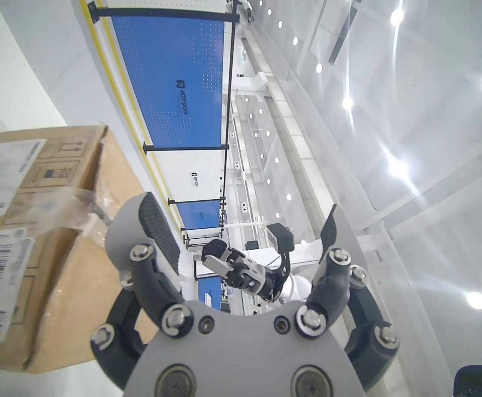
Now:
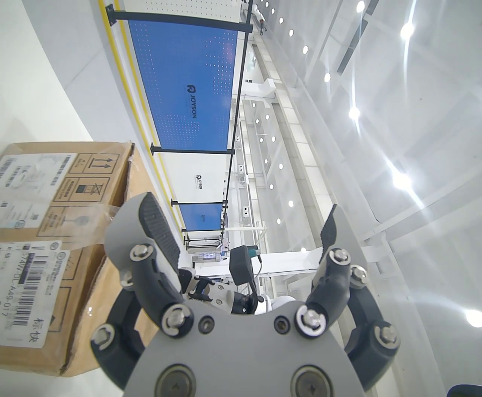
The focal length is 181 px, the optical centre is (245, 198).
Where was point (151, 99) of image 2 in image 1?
[140, 97]
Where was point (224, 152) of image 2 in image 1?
[218, 147]
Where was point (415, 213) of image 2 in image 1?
[412, 200]
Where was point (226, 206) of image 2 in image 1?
[223, 203]
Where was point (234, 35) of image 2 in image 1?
[221, 26]
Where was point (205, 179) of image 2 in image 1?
[200, 176]
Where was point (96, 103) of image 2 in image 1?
[84, 103]
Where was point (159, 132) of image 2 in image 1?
[151, 131]
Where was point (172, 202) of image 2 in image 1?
[169, 201]
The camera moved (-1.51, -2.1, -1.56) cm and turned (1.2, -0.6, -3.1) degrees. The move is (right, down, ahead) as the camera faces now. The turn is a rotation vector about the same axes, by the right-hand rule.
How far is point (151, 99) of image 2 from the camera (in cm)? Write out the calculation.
In image 1: (140, 97)
Lens distortion: small
With the camera's turn undone = (140, 97) rotated by (-1.2, 0.6, 3.1) degrees = (149, 97)
Parallax in x = 149 - 151 = -2 px, too small to triangulate
Estimated depth ≈ 194.3 cm
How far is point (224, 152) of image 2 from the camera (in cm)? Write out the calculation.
In image 1: (218, 147)
Lens distortion: small
With the camera's turn undone = (218, 147) rotated by (-1.2, 0.6, 3.1) degrees = (223, 150)
Parallax in y = 150 - 152 = -2 px, too small to triangulate
Estimated depth ≈ 266.2 cm
